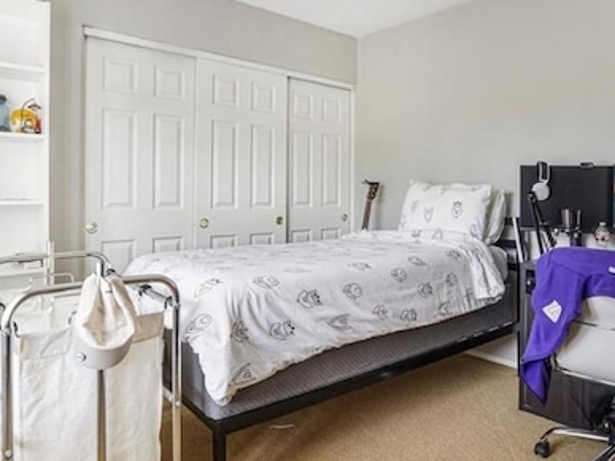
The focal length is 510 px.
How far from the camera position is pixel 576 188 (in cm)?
288

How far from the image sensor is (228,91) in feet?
12.6

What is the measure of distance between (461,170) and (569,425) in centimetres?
191

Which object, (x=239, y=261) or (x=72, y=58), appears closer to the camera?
(x=239, y=261)

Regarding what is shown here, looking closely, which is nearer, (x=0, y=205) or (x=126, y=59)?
(x=0, y=205)

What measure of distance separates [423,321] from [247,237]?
1745mm

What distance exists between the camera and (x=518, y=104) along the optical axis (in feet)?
11.0

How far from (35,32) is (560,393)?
343 cm

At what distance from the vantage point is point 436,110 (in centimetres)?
392

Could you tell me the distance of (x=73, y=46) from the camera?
10.4 feet

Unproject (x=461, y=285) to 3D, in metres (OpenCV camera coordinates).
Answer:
(0.88, 0.31, 2.84)

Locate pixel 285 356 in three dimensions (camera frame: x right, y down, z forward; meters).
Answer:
(-0.08, 0.50, 2.04)

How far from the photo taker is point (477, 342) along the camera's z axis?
2.94 meters

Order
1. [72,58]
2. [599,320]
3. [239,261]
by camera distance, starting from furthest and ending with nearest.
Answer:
[72,58] → [239,261] → [599,320]

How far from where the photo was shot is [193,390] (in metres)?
2.09

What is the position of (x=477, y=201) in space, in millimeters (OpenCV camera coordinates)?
(1119, -191, 3275)

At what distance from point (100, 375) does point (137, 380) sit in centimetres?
13

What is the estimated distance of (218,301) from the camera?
1.97 meters

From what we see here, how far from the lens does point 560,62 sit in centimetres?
314

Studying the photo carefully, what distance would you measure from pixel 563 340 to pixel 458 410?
3.38ft

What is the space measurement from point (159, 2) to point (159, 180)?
1137 millimetres

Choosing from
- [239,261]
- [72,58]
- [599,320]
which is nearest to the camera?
[599,320]

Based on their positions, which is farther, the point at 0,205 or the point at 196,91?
the point at 196,91
